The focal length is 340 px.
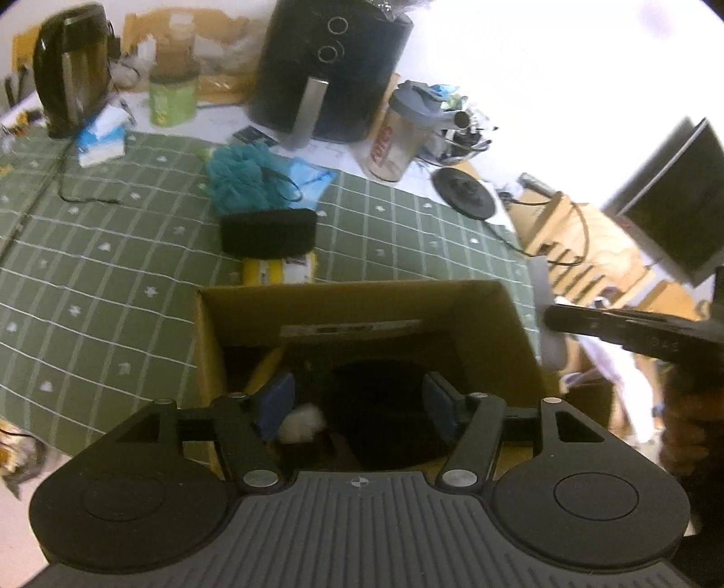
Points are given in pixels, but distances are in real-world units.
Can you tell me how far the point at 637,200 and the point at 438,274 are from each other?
3.207 feet

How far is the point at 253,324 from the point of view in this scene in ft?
0.826

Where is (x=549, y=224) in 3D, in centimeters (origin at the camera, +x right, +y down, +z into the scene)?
(40.0, -16.1, 61.5)

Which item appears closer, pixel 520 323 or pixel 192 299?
pixel 520 323

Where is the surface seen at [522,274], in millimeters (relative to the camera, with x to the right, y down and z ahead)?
(318, -51, 598)

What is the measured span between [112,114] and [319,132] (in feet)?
1.297

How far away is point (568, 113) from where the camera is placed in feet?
2.490

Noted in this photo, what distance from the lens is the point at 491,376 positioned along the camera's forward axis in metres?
0.304

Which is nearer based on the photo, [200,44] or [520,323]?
[520,323]

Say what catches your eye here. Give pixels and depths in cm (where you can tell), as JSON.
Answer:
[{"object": "dark mass", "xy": [385, 407]}, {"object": "yellow packet", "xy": [276, 270], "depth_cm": 36.9}, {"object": "open cardboard box", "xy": [353, 303], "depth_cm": 26.0}]

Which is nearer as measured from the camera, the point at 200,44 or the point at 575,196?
the point at 200,44

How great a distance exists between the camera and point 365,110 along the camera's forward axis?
555 mm

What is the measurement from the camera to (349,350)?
1.160 feet

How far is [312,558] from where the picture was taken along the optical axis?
0.130 ft

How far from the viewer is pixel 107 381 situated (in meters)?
0.276

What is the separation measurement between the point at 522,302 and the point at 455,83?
64.2 centimetres

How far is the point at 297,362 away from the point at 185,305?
0.495 feet

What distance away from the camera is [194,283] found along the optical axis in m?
0.370
